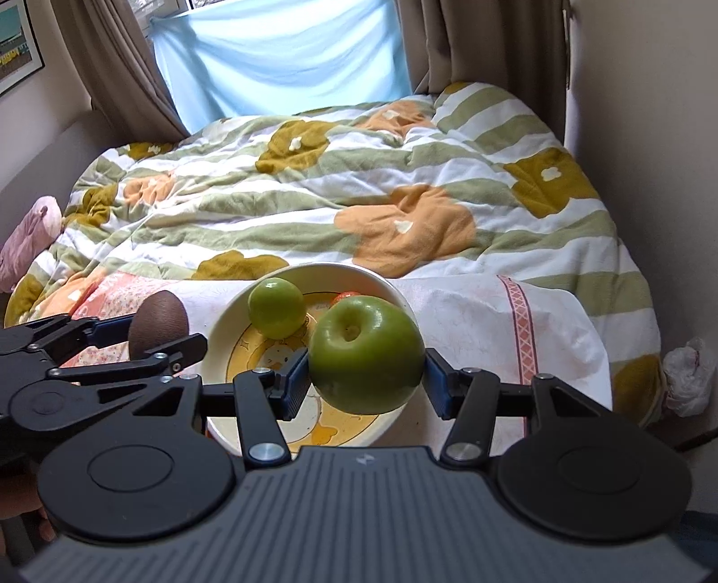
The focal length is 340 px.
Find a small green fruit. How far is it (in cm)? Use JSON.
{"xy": [276, 307], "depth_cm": 28.8}
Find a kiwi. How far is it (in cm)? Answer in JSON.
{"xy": [157, 325], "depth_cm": 18.1}
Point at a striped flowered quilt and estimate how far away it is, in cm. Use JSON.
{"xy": [314, 202], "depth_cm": 76.8}
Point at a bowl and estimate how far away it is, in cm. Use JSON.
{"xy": [216, 341], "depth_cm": 29.7}
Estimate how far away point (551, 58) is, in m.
0.86
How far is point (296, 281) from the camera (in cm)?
33.7
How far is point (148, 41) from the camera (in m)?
1.04
